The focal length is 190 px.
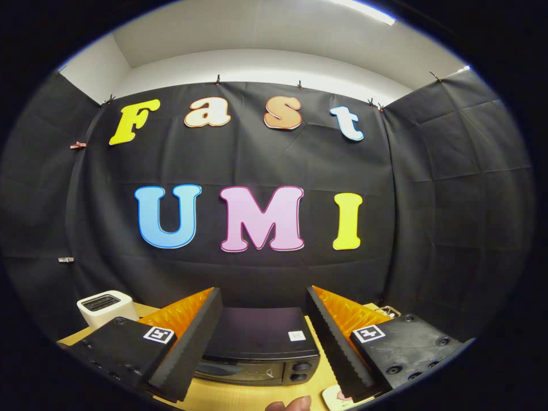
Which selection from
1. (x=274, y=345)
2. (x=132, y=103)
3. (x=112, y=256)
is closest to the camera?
(x=274, y=345)

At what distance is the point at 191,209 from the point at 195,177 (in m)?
0.162

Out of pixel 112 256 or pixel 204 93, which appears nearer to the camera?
pixel 112 256

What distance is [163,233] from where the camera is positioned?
706 mm

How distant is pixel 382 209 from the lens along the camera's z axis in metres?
0.906

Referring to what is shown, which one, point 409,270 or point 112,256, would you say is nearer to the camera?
point 112,256

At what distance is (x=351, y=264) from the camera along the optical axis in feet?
2.738

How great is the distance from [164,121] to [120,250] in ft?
2.535

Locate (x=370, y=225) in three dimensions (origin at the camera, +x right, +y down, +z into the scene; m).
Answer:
(0.506, 0.112, 0.880)

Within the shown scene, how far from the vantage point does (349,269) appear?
0.830 metres

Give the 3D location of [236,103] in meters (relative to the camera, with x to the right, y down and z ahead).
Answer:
(-0.190, -0.625, 0.836)

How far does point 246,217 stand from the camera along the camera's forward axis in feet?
2.549

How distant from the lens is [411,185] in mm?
848

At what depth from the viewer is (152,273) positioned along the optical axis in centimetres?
66.7

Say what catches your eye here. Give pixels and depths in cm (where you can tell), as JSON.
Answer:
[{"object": "wooden desk", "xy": [247, 397]}, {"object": "closed toaster oven", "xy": [258, 348], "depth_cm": 23.8}]

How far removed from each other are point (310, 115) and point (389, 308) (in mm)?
1341

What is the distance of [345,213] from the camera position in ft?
2.815

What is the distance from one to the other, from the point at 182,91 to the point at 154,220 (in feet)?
2.794
